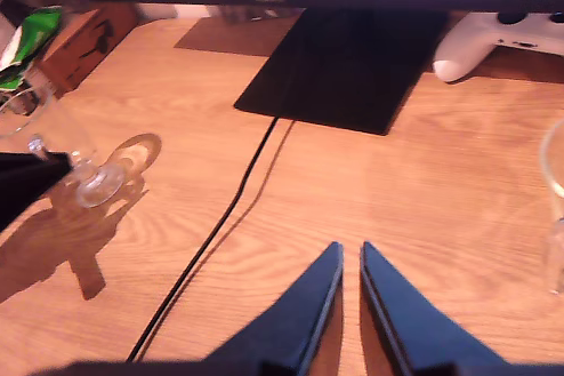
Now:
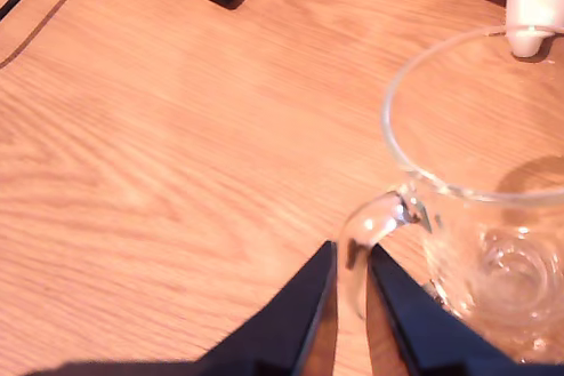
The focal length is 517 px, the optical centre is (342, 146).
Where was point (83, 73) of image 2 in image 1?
[305, 198]
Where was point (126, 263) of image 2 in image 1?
hidden
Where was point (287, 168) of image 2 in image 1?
[456, 226]
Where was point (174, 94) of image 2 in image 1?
[366, 197]
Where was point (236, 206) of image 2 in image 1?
[431, 256]
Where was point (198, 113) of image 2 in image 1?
[386, 205]
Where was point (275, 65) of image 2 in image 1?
[426, 163]
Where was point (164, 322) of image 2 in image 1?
hidden
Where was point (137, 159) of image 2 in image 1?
[357, 242]
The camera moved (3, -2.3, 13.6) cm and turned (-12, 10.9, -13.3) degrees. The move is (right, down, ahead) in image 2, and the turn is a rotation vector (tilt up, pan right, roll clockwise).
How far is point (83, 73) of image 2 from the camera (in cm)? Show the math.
Same point in image 1: (305, 198)
Lens distortion: small
With the camera's turn undone = (305, 198) rotated by (12, -10.9, 13.3) degrees = (205, 68)
Shift in x = 205 - 83 = 122 px
Pixels from centre = 205 - 342 = -137 px
Depth = (focal length × move right - pixels from centre × move ahead) / shift = (517 × 3 - (-137) × 13.6) / 122 = (1551 - (-1863.2)) / 122 = 3414.2 / 122 = 28.0 cm
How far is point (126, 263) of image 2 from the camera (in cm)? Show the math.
Same point in image 1: hidden, so can't triangulate
Depth ≈ 22.7 cm
